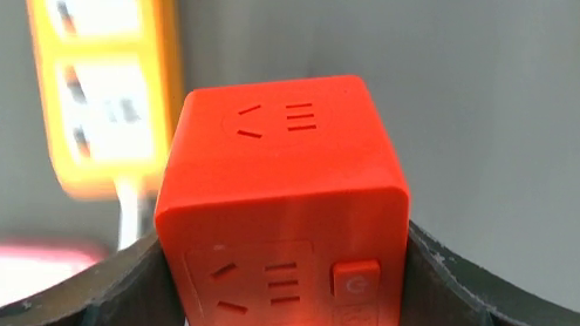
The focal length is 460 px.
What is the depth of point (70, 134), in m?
0.182
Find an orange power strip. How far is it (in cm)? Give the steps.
Pixel: (284, 212)
Opposite edges: (157, 228), (408, 202)
Span in pixels = sqrt((408 - 157)^2 + (228 - 202)^2) = 252 px
True span ≈ 5.6 cm
Depth = focal length * true span / span in pixels = 460 * 5.6 / 252 = 10.2 cm
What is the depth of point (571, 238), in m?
0.233
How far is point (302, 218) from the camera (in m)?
0.102
